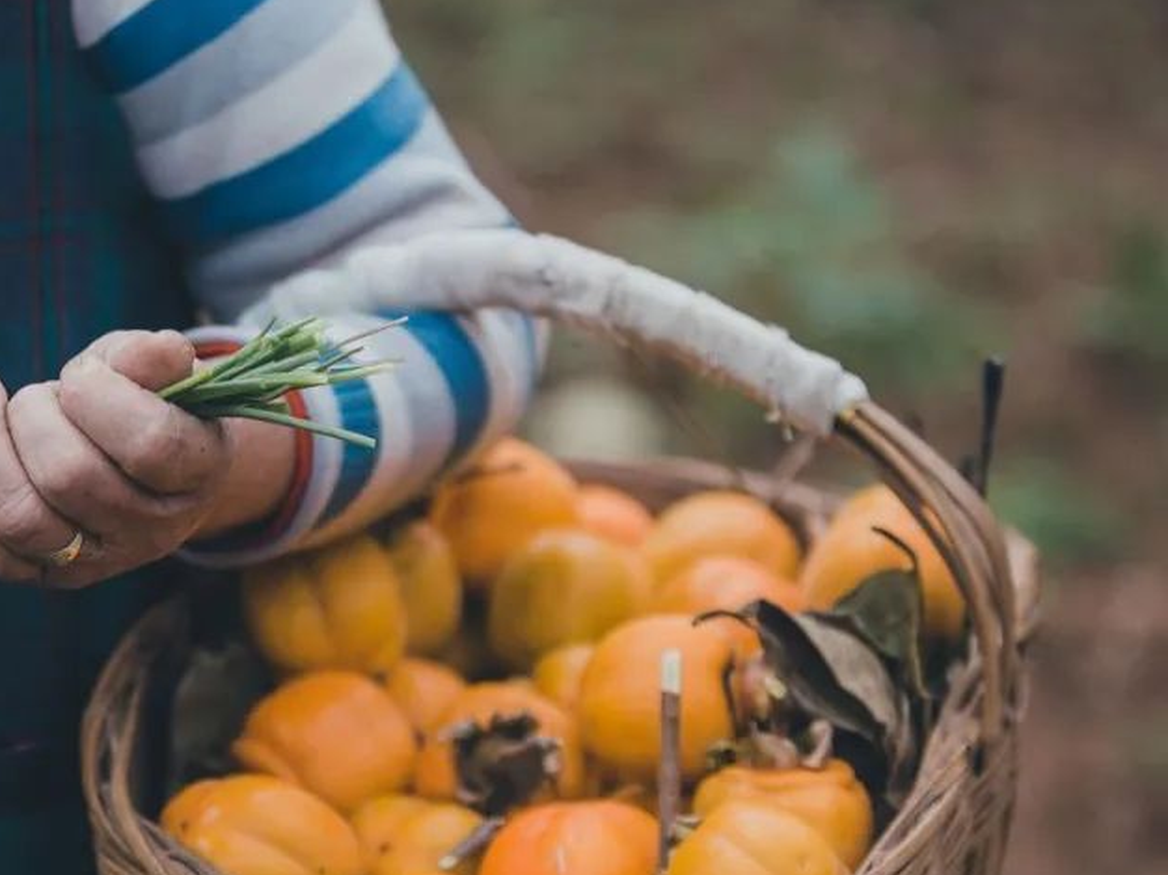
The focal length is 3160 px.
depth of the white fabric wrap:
43 inches
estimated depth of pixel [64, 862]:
45 inches
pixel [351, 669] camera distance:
46 inches
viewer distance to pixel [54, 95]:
43 inches
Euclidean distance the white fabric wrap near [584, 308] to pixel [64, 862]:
11 inches
